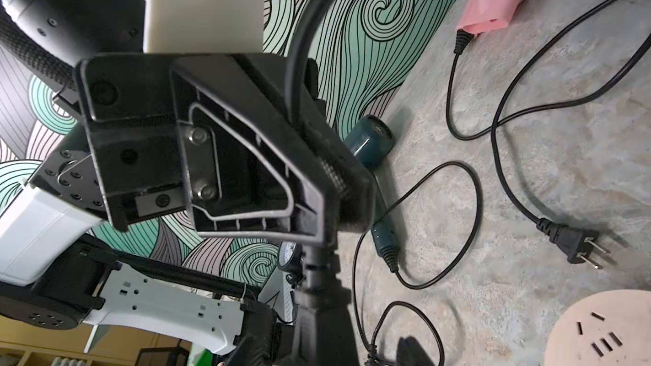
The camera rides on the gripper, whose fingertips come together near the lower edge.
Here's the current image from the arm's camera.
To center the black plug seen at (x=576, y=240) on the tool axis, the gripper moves 7.6 inches right and 2.2 inches down.
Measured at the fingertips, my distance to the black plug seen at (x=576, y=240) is 9.5 inches.
